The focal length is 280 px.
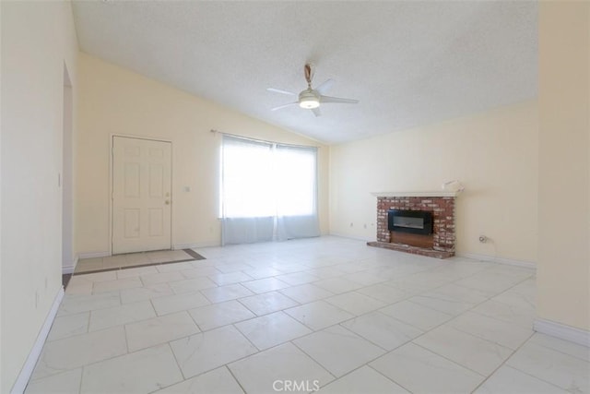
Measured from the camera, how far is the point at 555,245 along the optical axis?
2107 mm

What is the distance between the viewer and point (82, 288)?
3117 mm

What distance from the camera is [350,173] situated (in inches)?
282

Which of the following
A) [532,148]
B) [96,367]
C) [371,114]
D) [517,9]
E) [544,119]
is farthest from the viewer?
[371,114]

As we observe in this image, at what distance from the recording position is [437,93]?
13.9ft

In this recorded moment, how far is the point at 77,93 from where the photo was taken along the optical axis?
4473mm

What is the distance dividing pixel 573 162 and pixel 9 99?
11.5 feet

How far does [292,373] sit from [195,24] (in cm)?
382

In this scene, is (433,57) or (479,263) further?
(479,263)

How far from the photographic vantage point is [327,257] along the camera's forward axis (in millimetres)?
4812

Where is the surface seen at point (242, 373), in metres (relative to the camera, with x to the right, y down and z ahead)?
(-0.31, 1.04, 1.63)

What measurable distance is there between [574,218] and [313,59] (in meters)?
3.19

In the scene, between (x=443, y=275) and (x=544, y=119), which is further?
(x=443, y=275)

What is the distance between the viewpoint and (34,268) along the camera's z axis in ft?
5.88

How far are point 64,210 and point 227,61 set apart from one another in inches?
121

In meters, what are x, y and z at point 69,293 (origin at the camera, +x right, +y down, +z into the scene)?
(-2.38, 1.02, 2.93)

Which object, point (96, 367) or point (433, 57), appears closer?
point (96, 367)

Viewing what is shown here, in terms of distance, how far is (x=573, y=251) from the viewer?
6.65ft

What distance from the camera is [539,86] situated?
2.19m

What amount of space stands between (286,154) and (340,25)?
156 inches

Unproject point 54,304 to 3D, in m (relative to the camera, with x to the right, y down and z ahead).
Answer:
(-2.11, 0.95, 2.44)

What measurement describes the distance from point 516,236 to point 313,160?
179 inches

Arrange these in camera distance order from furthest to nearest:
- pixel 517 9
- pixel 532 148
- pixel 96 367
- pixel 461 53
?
1. pixel 532 148
2. pixel 461 53
3. pixel 517 9
4. pixel 96 367
